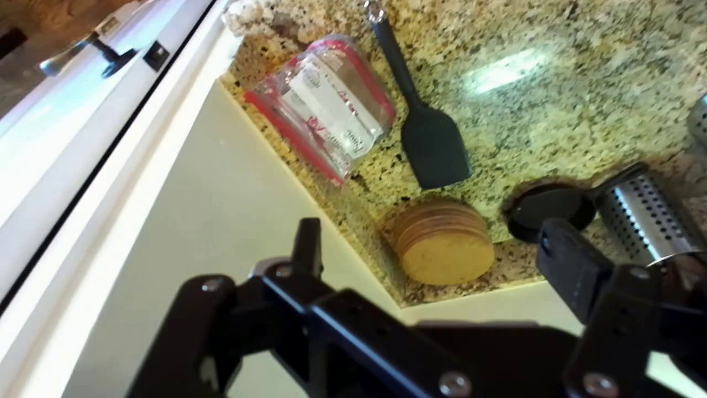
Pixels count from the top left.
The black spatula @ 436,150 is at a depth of 66.5 centimetres.
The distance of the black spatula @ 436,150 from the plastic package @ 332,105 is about 21.0 centimetres.
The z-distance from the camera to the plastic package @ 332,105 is 54.0 centimetres.
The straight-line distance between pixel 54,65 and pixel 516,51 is 65.4 centimetres.
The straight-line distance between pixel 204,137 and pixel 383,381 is 41.3 centimetres.
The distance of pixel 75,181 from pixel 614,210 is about 78.9 centimetres.
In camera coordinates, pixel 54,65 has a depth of 58.5 centimetres.
